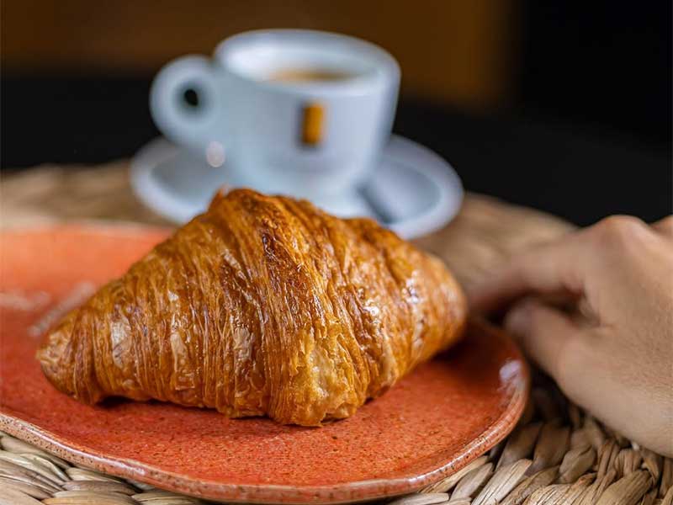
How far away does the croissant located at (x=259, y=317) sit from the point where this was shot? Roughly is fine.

15 in

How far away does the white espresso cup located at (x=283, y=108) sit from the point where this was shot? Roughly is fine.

21 in

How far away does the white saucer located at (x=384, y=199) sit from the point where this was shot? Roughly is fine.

21 in

